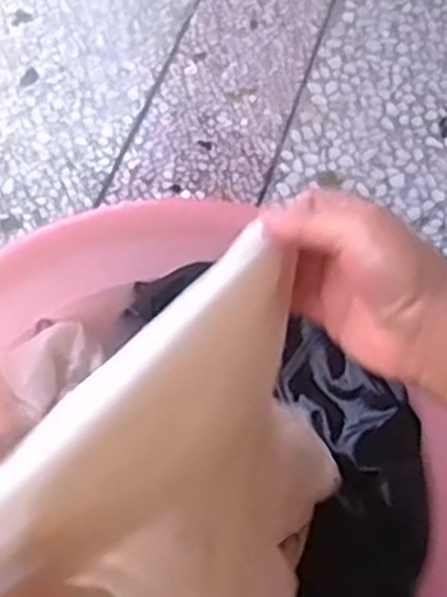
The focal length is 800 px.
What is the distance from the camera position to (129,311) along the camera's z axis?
31.21 inches

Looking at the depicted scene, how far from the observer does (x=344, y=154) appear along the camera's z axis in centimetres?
98.3

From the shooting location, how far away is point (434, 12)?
1.101 meters

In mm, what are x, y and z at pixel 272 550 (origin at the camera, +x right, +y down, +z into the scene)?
(37, 183, 587)

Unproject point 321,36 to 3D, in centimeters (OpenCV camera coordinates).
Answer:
(13.5, -35.7, 108.1)

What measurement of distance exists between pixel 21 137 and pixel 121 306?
12.50 inches

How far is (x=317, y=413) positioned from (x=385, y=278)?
1.172 ft

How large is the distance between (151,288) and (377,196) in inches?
12.61

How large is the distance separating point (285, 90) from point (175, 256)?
361 mm

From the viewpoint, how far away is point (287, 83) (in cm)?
104.0

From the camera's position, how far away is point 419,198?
95.2 centimetres

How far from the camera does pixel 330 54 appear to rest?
1063 mm

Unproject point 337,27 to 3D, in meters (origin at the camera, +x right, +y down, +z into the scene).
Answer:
(0.158, -0.372, 1.086)

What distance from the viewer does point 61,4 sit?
110.3 centimetres

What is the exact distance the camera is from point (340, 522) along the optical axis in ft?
2.210

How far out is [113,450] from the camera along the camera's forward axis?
40.1 cm
